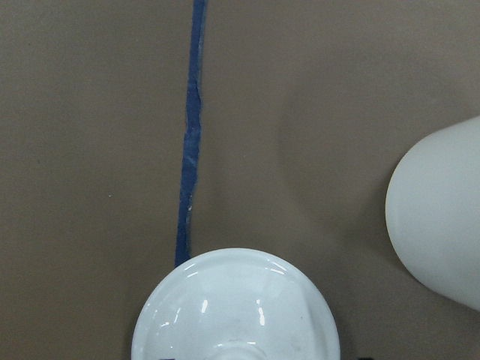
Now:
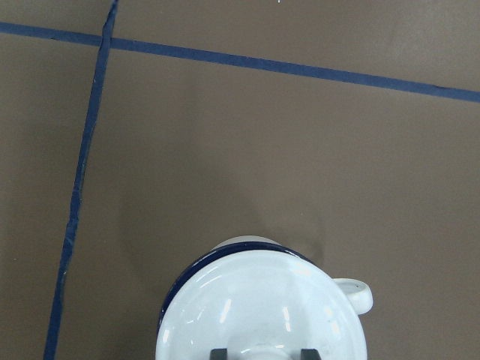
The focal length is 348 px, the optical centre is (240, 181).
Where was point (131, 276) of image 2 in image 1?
[290, 203]
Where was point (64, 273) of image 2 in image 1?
[189, 209]
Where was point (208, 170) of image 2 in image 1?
[385, 38]
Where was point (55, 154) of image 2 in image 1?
[155, 35]
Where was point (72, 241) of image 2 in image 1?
[195, 161]
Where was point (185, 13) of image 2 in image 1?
out of view
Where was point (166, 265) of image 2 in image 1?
[339, 181]
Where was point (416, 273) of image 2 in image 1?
out of view
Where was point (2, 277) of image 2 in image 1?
[93, 224]
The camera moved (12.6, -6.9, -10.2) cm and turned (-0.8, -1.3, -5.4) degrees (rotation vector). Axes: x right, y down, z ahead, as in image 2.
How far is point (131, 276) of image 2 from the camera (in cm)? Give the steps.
Same point in image 1: (290, 203)
Lens distortion: small
Without the rotation = (290, 203) rotated by (0.8, 1.3, 5.4) degrees = (296, 203)
Parallax in x = 296 - 131 = 165 px
Pixels from centre = 296 - 240 = 56 px
Depth = (focal length * move right - pixels from centre * move ahead) / parallax = (348 * 12.6 - 56 * (-10.2)) / 165 = (4384.8 - (-571.2)) / 165 = 4956 / 165 = 30.0 cm
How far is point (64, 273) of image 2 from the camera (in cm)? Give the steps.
Same point in image 1: (189, 209)
Lens distortion: small
Without the rotation = (189, 209) rotated by (0.8, 1.3, 5.4) degrees = (195, 200)
Parallax in x = 195 - 64 = 131 px
Pixels from centre = 195 - 240 = -45 px
Depth = (focal length * move right - pixels from centre * move ahead) / parallax = (348 * 12.6 - (-45) * (-10.2)) / 131 = (4384.8 - 459) / 131 = 3925.8 / 131 = 30.0 cm
